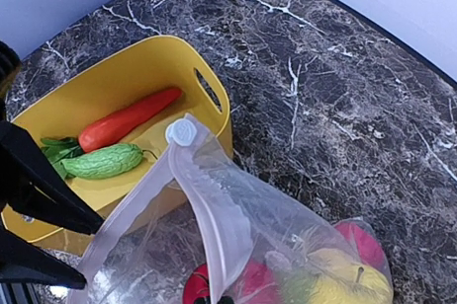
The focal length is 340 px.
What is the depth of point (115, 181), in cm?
47.7
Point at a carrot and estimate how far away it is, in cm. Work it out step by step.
Position in the image: (108, 130)
Endpoints: (80, 145), (181, 92)
Size in the image = √((181 − 80)² + (145 − 92)²) = 114 px
Actual size ≈ 17.8 cm
Depth = focal length × actual size / size in the image = 340 × 17.8 / 114 = 53.1 cm
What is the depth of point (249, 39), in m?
0.58
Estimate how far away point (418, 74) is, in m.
0.47
